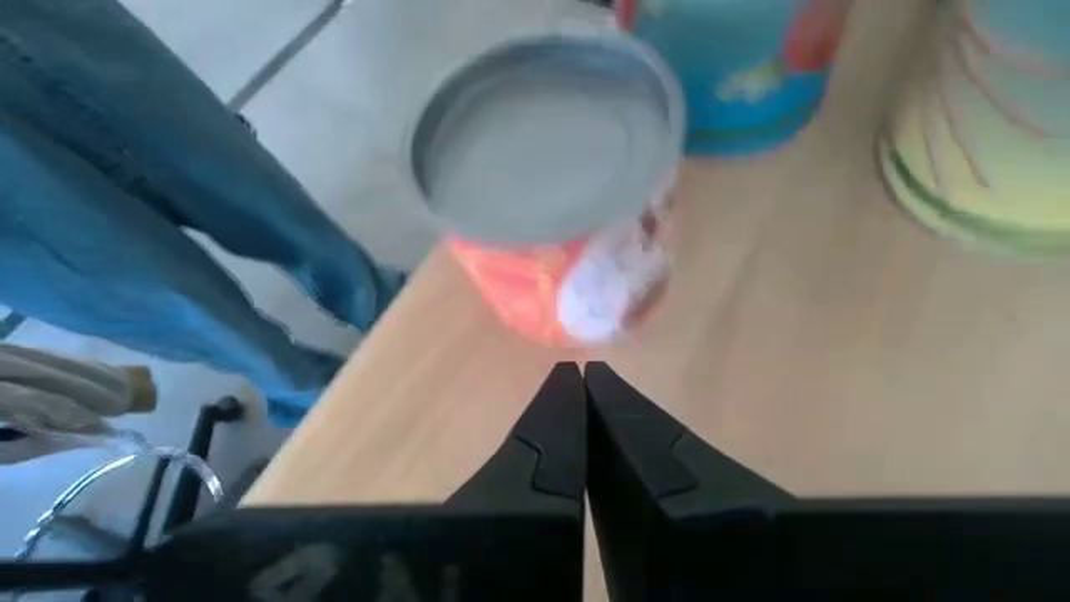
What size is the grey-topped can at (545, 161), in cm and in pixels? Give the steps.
True span ≈ 7.9 cm
Edge pixels: (545, 37), (545, 341)
Span in pixels = 341 − 37 = 304 px
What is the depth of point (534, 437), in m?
0.072
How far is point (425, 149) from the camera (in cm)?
12.6
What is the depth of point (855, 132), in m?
0.166
